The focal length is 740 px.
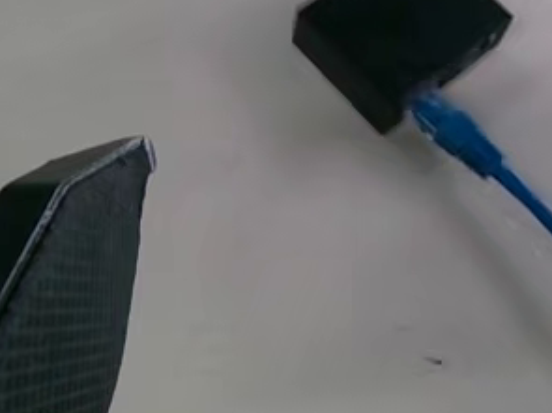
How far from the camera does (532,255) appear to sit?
19.7 cm

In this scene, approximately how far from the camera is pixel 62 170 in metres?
0.085

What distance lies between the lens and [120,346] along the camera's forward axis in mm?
88

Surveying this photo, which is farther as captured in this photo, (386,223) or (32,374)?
(386,223)

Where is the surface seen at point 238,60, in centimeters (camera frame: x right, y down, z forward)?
(-1.1, -4.3, 21.8)

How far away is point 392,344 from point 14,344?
0.445 ft

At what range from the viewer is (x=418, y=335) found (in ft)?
0.627

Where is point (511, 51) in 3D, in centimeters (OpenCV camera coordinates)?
(7.2, -4.7, 21.8)

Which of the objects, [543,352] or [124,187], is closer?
[124,187]

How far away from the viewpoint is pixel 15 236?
0.237 ft

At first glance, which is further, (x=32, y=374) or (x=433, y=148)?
(x=433, y=148)

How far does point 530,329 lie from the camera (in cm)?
19.1

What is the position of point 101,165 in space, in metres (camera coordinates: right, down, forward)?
(-0.020, -0.005, 0.086)

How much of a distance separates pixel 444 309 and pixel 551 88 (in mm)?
75

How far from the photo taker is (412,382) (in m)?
0.187

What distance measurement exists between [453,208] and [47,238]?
5.81 inches

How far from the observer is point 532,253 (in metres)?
0.197

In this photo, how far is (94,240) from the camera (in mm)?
82

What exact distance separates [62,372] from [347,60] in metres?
0.152

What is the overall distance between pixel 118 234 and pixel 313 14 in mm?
140

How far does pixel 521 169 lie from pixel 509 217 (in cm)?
1.5
